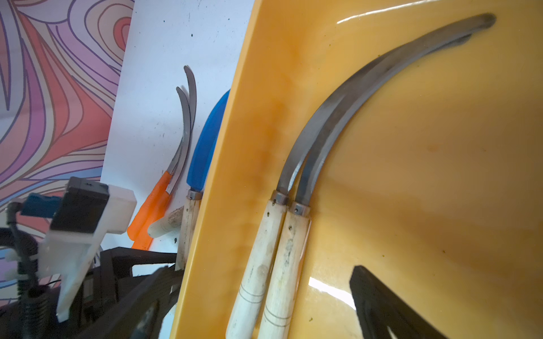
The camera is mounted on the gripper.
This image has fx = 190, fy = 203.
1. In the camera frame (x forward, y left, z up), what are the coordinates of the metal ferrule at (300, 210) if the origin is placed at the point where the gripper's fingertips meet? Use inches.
(2.1, -1.1, 0.8)
